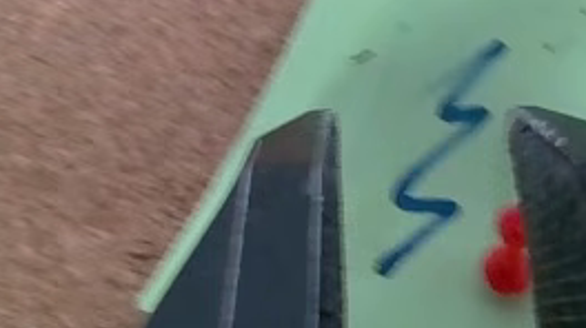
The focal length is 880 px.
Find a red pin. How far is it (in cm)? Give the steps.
Location: (502, 251)
Edges: (507, 211), (507, 295)
Apparent size = 295 - 211 = 84 px
Actual size: about 1.2 cm
Distance = focal length * actual size / apparent size = 880 * 1.2 / 84 = 12.6 cm
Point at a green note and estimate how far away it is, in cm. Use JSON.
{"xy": [431, 147], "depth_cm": 13.0}
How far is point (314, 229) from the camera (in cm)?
7.5
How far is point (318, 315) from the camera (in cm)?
6.7
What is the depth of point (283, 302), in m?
0.068
